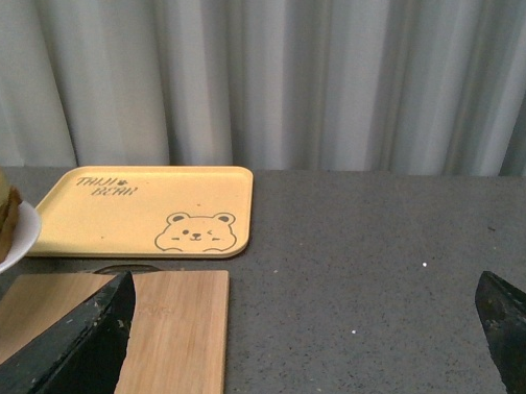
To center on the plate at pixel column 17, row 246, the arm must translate left.
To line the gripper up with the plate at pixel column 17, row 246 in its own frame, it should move 23.2 centimeters to the left and 16.4 centimeters down.
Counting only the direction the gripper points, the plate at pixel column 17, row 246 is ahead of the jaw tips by 22.2 centimeters.
